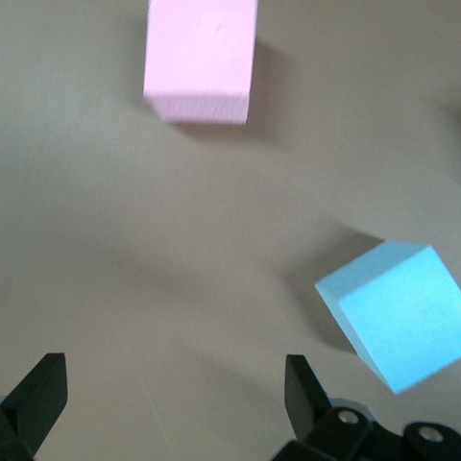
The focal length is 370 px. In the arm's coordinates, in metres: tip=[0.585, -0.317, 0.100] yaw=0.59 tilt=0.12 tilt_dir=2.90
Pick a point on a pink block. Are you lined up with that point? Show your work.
Pink block: at (201, 40)
Going straight down, the gripper lands at: (196, 320)
Gap right in the image ≈ 0.012 m
Gap up in the image ≈ 0.169 m
Image right, in the arm's axes = (cos(yaw), sin(yaw)) = (cos(0.59), sin(0.59)) = (0.831, 0.556)
Image up, in the arm's axes = (-sin(yaw), cos(yaw)) = (-0.556, 0.831)
Move = gap right × image right + gap up × image up = 0.012 × (0.831, 0.556) + 0.169 × (-0.556, 0.831) = (-0.084, 0.147) m
Goal = tip + move = (0.585, -0.317) + (-0.084, 0.147) = (0.501, -0.170) m
Length of the move = √((-0.084)² + 0.147²) = 0.169 m
Lined up (within 0.02 m)? 0.169 ≥ 0.02, so no
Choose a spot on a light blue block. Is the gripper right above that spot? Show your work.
Light blue block: at (395, 300)
Going straight down, the gripper lands at: (196, 320)
Gap right in the image ≈ 0.113 m
Gap up in the image ≈ 0.024 m
Image right, in the arm's axes = (cos(yaw), sin(yaw)) = (cos(0.59), sin(0.59)) = (0.831, 0.556)
Image up, in the arm's axes = (-sin(yaw), cos(yaw)) = (-0.556, 0.831)
Move = gap right × image right + gap up × image up = 0.113 × (0.831, 0.556) + 0.024 × (-0.556, 0.831) = (0.081, 0.083) m
Goal = tip + move = (0.585, -0.317) + (0.081, 0.083) = (0.666, -0.234) m
Length of the move = √(0.081² + 0.083²) = 0.116 m
Lined up (within 0.02 m)? 0.116 ≥ 0.02, so no
